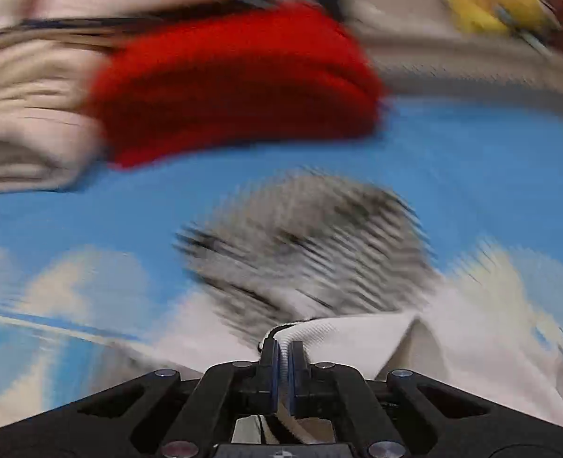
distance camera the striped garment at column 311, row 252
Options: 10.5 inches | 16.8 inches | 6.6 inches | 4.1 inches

16.8 inches

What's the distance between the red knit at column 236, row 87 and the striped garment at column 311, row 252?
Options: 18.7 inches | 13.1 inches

13.1 inches

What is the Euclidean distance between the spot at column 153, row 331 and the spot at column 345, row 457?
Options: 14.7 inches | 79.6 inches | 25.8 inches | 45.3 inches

14.7 inches

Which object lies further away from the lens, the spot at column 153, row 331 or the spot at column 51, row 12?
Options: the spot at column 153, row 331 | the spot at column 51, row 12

the spot at column 51, row 12

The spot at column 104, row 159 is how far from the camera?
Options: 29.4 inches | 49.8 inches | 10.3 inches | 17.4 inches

29.4 inches

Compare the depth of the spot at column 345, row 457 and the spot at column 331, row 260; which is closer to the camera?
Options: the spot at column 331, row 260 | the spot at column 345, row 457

the spot at column 345, row 457

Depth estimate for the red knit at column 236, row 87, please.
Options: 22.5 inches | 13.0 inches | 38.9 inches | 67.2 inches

22.5 inches

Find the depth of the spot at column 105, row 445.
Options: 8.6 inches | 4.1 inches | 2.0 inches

2.0 inches

